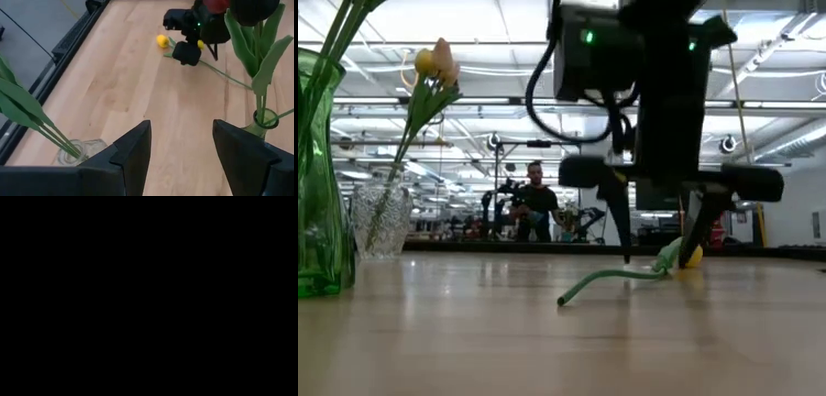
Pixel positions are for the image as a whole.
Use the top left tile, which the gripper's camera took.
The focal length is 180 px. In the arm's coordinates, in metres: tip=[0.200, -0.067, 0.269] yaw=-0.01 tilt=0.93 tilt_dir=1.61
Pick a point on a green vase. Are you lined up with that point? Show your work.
Green vase: pixel (262, 119)
Where the gripper would land if it went straight down: (179, 187)
Offset right in the picture ≈ 0.128 m
Offset up in the picture ≈ 0.076 m
Picture right, in the arm's axes = (cos(yaw), sin(yaw)) = (cos(-0.01), sin(-0.01)) = (1.000, -0.010)
Picture up, in the arm's axes = (-sin(yaw), cos(yaw)) = (0.010, 1.000)
Move = offset right × picture right + offset up × picture up = 0.128 × (1.000, -0.010) + 0.076 × (0.010, 1.000) = (0.129, 0.075) m
New position = tip + move = (0.200, -0.067) + (0.129, 0.075) = (0.329, 0.008) m
Length of the move = √(0.129² + 0.075²) = 0.149 m
Lined up (within 0.02 m)? 0.149 ≥ 0.02, so no
